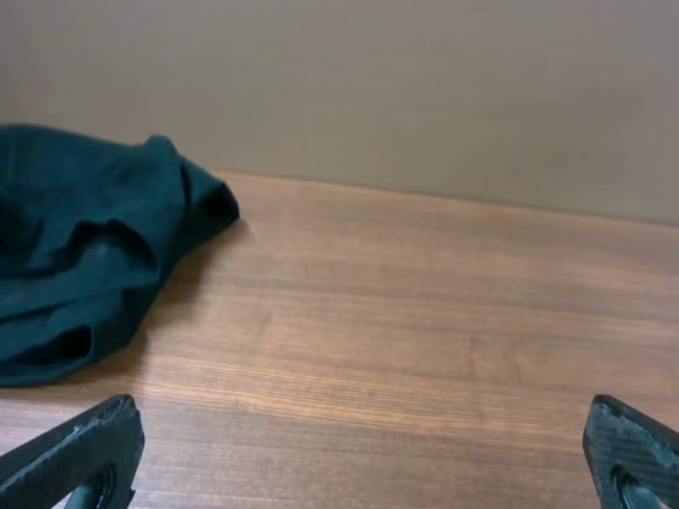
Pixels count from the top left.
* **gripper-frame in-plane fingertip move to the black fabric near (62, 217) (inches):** 10.2 left / 2.7 down
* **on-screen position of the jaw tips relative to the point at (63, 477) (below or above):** above
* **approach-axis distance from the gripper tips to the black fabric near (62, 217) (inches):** 11.4
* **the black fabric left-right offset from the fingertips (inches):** 10.2 left
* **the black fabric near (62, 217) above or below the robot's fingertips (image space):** above
